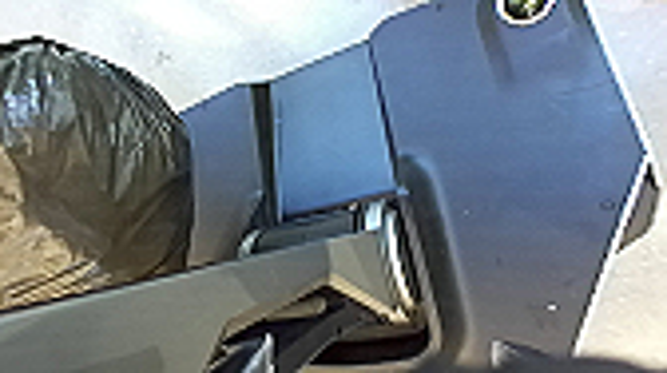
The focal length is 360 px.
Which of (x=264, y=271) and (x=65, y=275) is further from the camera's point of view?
(x=65, y=275)

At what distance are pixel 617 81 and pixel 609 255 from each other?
0.541 ft

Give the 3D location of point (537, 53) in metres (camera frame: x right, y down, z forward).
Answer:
(0.214, -0.139, 0.373)

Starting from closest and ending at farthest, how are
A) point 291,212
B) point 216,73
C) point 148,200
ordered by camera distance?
point 148,200 < point 291,212 < point 216,73

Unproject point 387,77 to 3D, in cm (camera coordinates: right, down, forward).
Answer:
(6.8, -13.5, 44.3)

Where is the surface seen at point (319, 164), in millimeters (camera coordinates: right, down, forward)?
(-18, -30, 495)

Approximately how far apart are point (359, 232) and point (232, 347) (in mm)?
150

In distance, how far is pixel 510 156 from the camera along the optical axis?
36.9 cm

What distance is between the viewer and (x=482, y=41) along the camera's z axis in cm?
39.7

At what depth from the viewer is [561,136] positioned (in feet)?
1.159

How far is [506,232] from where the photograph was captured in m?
0.358

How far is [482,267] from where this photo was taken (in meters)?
0.360

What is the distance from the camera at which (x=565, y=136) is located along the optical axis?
13.87 inches

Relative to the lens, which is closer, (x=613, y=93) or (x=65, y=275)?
(x=65, y=275)

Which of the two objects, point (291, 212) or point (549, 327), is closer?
point (549, 327)

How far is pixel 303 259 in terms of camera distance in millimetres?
231

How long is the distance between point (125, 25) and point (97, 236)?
0.999 meters

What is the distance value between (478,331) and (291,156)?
319 mm

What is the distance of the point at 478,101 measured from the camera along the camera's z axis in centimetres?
38.8

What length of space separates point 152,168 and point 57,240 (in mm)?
95

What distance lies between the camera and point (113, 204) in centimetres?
29.2

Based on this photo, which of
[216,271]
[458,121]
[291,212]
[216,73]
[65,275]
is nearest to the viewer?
[216,271]

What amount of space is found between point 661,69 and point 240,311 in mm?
682
